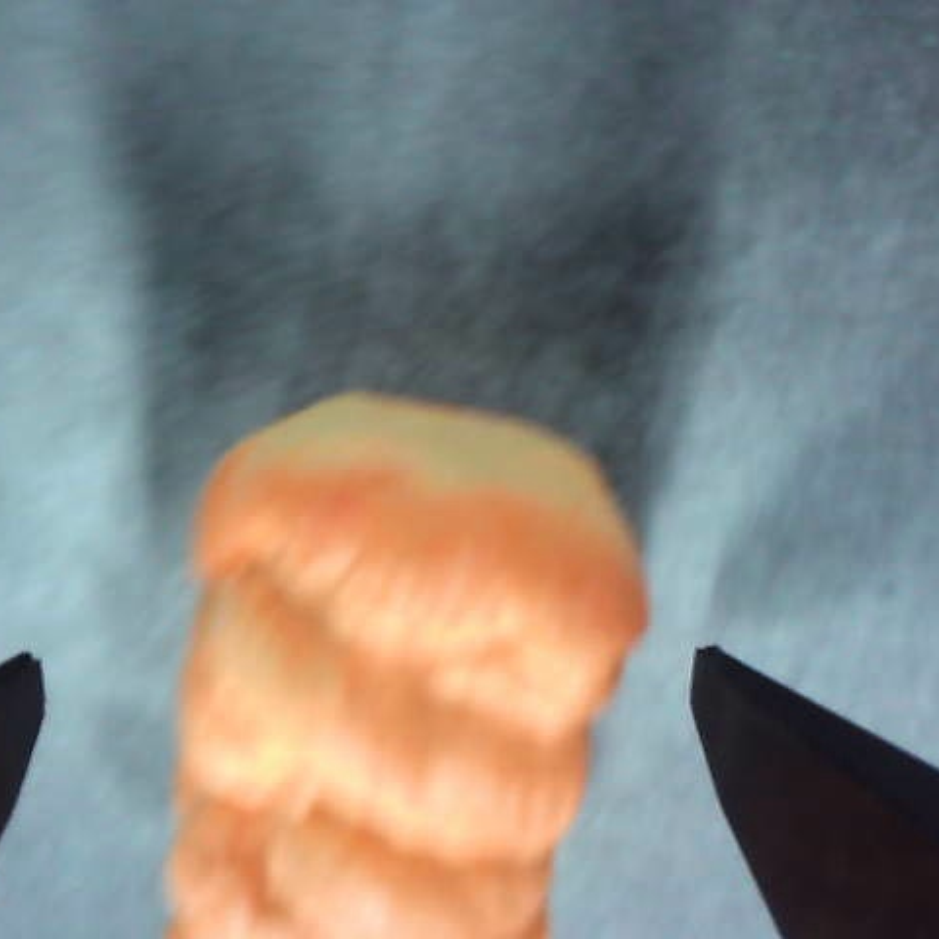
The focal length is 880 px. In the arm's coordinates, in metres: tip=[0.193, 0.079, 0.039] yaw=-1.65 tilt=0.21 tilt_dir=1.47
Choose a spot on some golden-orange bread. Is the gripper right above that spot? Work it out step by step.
Golden-orange bread: at (409, 668)
Spot straight below the gripper: (372, 678)
Gap right in the picture ≈ 0.007 m
Gap up in the picture ≈ 0.013 m
Picture right, in the arm's axes = (cos(yaw), sin(yaw)) = (cos(-1.65), sin(-1.65)) = (-0.079, -0.997)
Picture up, in the arm's axes = (-sin(yaw), cos(yaw)) = (0.997, -0.079)
Move = gap right * picture right + gap up * picture up = 0.007 * (-0.079, -0.997) + 0.013 * (0.997, -0.079) = (0.012, -0.008) m
Goal = tip + move = (0.193, 0.079) + (0.012, -0.008) = (0.205, 0.071) m
Distance to move = sqrt(0.012^2 + (-0.008)^2) = 0.014 m
Lined up (within 0.02 m)? 0.014 < 0.02, so yes
